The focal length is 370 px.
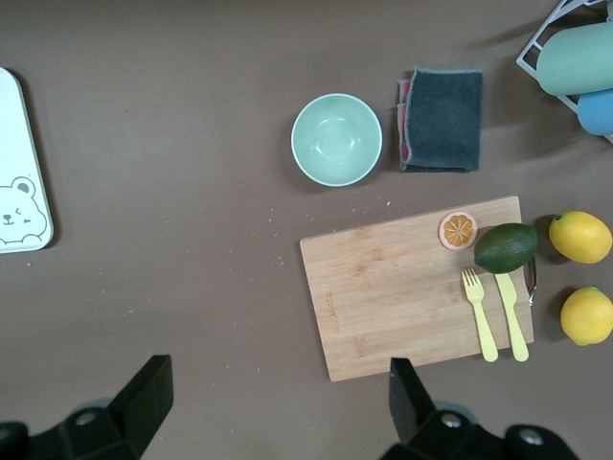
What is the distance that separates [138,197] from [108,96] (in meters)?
0.15

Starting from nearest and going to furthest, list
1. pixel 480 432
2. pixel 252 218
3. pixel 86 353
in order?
pixel 480 432, pixel 252 218, pixel 86 353

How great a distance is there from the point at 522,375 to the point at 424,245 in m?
0.28

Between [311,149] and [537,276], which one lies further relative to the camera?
[537,276]

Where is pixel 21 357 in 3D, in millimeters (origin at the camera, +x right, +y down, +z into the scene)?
(-472, 208, 603)

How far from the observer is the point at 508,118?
53.1 cm

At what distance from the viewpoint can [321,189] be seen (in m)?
0.55

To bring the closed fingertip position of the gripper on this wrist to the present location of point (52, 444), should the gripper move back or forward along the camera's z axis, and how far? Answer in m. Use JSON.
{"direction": "back", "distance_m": 0.065}

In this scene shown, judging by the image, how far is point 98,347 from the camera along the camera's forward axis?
23.60 inches

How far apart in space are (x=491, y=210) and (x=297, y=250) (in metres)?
0.29

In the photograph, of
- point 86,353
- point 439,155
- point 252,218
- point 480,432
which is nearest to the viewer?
point 480,432

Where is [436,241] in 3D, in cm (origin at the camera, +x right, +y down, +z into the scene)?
(18.8, 1.4, 54.9)

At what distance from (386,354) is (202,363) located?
29.7 cm

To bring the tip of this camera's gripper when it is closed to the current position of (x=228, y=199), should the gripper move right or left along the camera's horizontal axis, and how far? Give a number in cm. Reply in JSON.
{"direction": "left", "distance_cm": 11.0}

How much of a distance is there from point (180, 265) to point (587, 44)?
0.60m

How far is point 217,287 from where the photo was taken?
579mm

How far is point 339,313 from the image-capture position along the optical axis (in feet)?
1.87

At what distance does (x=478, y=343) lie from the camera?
57.8cm

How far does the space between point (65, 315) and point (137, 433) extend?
58.2 centimetres

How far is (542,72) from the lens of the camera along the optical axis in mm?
463

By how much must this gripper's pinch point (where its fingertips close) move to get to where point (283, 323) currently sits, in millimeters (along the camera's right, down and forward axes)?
(-31, 86, 424)

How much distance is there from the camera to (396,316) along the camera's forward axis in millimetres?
571

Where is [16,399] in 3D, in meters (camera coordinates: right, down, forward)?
(-0.489, 0.280, 0.616)

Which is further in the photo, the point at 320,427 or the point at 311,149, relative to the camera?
the point at 320,427

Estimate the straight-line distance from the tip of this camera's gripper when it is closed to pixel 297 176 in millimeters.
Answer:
410

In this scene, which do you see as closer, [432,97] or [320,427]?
[432,97]

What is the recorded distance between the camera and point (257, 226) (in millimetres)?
562
